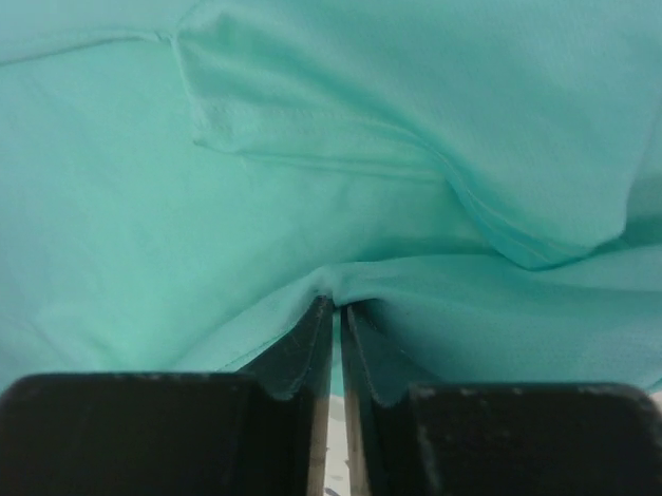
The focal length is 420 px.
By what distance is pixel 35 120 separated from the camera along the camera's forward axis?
203 millimetres

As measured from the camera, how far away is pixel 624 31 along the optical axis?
0.385 feet

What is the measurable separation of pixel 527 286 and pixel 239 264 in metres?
0.129

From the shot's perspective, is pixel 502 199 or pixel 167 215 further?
pixel 167 215

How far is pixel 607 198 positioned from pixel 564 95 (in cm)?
3.4

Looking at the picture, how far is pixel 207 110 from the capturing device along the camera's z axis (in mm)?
155

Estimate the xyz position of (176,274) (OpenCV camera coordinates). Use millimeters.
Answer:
(-81, 14, 219)

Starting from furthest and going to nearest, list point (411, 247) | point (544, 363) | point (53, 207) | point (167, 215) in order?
point (53, 207)
point (167, 215)
point (411, 247)
point (544, 363)

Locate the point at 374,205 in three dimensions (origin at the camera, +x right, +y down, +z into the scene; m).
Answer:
(0.018, -0.017, 0.168)

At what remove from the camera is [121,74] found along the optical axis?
17.8 cm

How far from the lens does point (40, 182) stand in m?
0.220

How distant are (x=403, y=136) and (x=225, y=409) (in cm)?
12.3

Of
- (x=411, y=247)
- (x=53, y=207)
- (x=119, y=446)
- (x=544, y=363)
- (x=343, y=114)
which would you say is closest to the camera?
(x=119, y=446)

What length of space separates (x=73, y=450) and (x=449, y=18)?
13.8cm

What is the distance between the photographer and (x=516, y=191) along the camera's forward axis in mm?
128

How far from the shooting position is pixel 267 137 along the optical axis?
0.516 ft

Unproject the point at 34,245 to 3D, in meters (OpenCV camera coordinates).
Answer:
(-0.174, -0.002, 0.244)

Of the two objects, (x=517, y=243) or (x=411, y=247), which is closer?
(x=517, y=243)

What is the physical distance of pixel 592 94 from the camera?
0.394ft

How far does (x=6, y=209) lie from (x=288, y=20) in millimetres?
206

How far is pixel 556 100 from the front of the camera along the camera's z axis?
122 mm

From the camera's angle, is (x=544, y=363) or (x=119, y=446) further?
(x=544, y=363)

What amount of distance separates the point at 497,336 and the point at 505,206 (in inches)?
1.64
